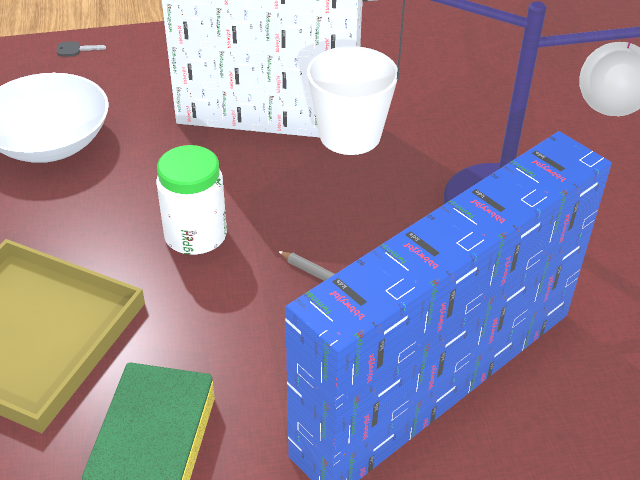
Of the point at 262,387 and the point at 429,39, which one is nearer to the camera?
the point at 262,387

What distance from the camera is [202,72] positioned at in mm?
1028

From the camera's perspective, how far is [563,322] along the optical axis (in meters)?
0.879

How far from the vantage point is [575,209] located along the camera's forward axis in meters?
0.757

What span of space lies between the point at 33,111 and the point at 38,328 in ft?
1.046

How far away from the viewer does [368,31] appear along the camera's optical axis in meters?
1.224

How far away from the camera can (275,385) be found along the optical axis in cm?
82.5

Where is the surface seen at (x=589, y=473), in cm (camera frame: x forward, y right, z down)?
(76.6, 21.6, 18.7)

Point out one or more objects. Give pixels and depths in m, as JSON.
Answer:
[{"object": "ball", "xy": [612, 79], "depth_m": 0.838}, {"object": "bowl", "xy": [49, 116], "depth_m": 1.082}]

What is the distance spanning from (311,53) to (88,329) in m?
0.363

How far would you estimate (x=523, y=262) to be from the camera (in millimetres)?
744

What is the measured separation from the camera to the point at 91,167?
102.8cm

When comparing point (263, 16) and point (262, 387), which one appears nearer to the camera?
point (262, 387)

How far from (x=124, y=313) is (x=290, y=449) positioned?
206mm

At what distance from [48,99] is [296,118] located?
0.284 m

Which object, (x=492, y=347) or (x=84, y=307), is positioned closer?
(x=492, y=347)

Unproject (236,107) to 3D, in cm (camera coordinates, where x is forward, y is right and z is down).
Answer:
(105.4, -9.2, -14.6)

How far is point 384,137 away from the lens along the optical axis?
1.070 metres
